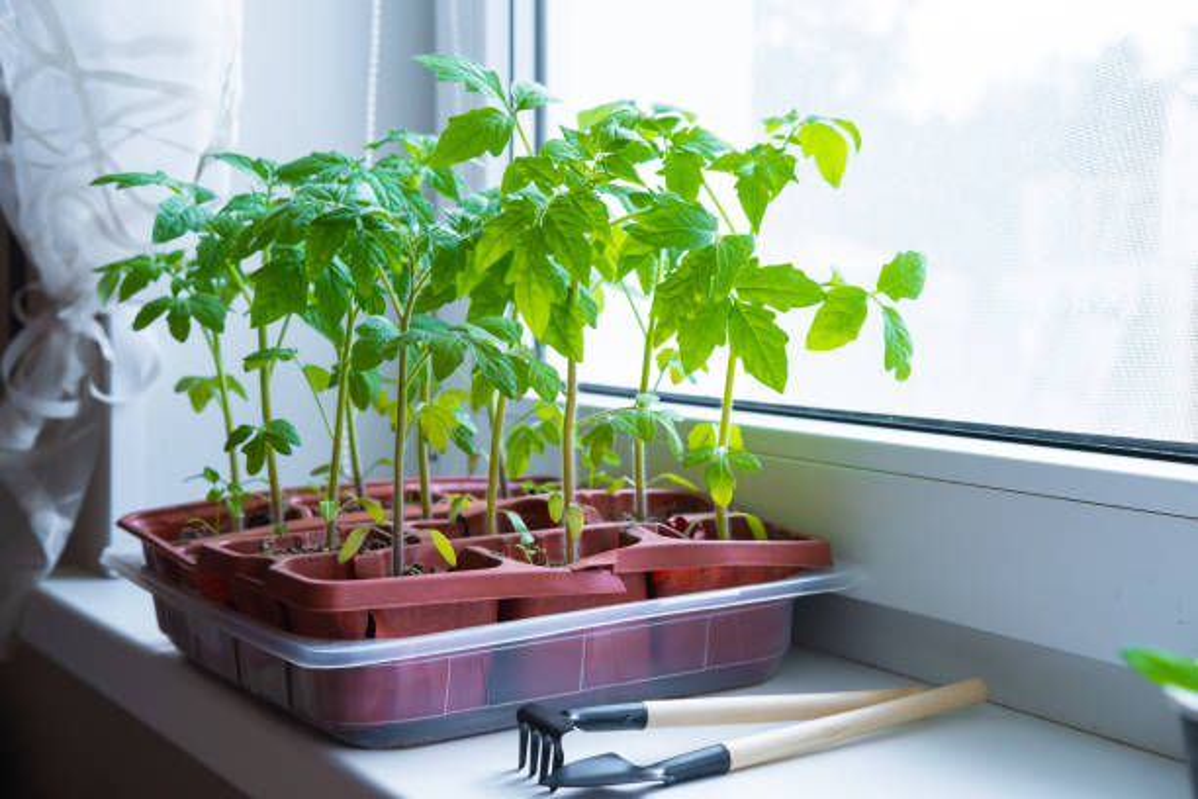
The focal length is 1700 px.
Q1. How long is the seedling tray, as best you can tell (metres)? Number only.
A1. 0.326

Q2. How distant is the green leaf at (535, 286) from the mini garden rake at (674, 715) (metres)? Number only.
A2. 0.214

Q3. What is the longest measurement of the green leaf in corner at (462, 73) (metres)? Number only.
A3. 0.043

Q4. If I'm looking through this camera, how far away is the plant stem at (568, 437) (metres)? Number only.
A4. 0.890

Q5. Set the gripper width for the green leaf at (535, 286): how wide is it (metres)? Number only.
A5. 0.025

